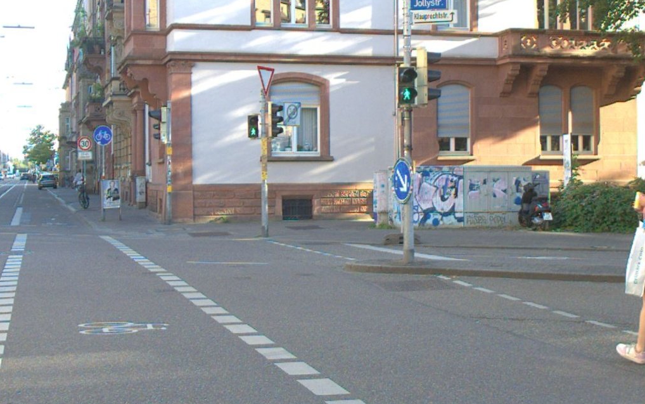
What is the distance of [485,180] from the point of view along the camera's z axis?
28288 mm

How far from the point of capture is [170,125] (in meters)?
30.1

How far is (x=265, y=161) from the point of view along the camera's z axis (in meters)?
25.8

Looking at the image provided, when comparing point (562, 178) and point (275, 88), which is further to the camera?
point (275, 88)

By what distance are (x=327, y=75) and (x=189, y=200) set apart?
18.5 feet

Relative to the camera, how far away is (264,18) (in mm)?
36328

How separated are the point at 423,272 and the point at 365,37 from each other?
17805mm

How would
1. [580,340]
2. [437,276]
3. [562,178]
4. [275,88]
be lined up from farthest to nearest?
[275,88]
[562,178]
[437,276]
[580,340]

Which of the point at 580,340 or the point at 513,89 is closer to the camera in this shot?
the point at 580,340

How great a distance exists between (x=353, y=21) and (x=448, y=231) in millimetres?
8369

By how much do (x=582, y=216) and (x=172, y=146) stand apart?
39.2 feet

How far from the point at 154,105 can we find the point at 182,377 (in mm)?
27342

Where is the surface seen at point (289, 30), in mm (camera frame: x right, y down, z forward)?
(-1024, -5045, 31350)

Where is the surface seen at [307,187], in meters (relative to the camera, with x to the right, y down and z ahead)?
(-0.47, -0.44, 31.53)

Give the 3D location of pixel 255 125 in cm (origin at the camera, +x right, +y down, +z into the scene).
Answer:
(-203, -221, 3103)

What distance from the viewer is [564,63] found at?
3336cm

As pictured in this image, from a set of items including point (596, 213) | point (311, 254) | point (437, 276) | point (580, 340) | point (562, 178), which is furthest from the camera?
point (562, 178)

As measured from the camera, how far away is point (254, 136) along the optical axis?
84.8 ft

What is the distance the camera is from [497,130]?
33094 mm

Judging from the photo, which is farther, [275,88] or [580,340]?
[275,88]

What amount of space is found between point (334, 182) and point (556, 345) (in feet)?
74.9

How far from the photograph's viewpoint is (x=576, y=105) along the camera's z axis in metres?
34.1

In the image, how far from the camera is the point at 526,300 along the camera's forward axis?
12.2 m
